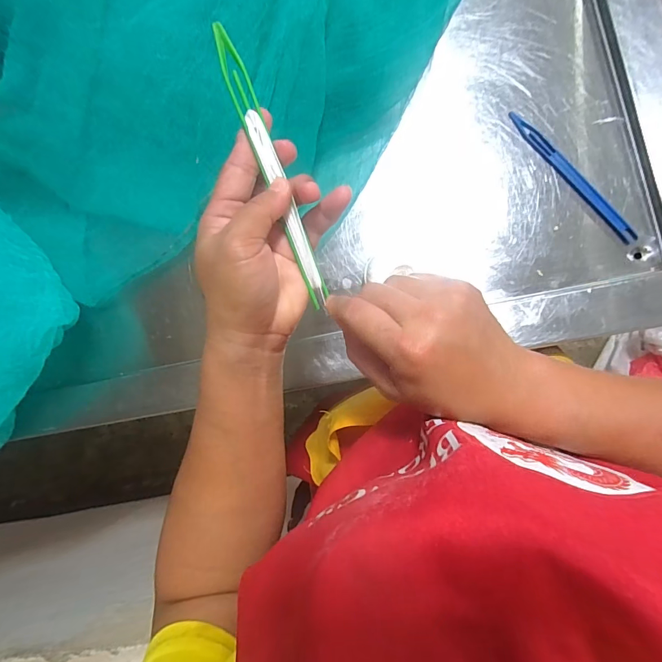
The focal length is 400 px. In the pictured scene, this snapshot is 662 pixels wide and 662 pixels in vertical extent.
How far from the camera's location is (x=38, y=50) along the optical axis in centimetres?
43.9

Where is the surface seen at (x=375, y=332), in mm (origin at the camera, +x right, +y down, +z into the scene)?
(24, 1, 216)

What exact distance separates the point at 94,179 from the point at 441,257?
420 millimetres

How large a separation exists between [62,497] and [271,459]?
58.17 inches

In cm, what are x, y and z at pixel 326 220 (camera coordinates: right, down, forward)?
(-0.3, -7.2, 25.8)

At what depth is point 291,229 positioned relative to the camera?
26.1 cm

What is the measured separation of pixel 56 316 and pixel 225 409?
0.932ft

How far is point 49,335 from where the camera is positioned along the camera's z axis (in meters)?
0.419

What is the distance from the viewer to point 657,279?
0.382 m

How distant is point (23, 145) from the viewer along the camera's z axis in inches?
18.04

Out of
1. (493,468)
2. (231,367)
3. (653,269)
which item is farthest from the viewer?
(653,269)

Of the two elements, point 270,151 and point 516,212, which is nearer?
point 270,151

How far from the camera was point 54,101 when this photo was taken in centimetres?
45.0

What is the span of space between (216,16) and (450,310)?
0.404m

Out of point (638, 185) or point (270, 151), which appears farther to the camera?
point (638, 185)

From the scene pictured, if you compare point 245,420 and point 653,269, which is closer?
point 245,420

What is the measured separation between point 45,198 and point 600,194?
634 millimetres

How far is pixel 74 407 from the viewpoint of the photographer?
47.4cm

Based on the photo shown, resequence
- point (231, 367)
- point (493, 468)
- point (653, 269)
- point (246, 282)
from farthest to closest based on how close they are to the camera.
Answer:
point (653, 269)
point (231, 367)
point (246, 282)
point (493, 468)

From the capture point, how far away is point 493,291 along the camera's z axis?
42.1cm

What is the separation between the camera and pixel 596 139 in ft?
1.371

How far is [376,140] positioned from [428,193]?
0.271 feet

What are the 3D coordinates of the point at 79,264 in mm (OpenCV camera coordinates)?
(-309, -82, 487)
